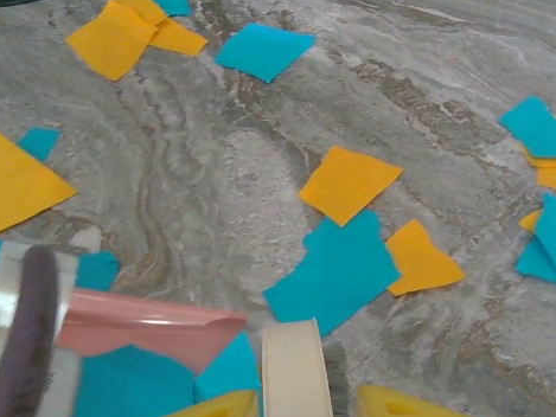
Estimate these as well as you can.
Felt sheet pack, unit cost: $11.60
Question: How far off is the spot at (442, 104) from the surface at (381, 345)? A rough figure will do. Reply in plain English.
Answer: Best guess: 0.19 metres.

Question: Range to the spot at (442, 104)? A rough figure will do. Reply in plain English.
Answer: It's about 0.34 metres away.

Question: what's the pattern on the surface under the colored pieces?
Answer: It has a grey stone-like pattern with wavy brownish veins.

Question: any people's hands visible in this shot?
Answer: No, none visible.

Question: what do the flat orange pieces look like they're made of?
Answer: They look like cut pieces of felt or a similar fabric.

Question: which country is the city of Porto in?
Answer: Porto is in Portugal.

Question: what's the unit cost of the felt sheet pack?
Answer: The felt sheet pack costs $11.60 per unit.

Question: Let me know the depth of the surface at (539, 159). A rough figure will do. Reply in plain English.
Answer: The camera is 0.31 metres from the surface at (539, 159).

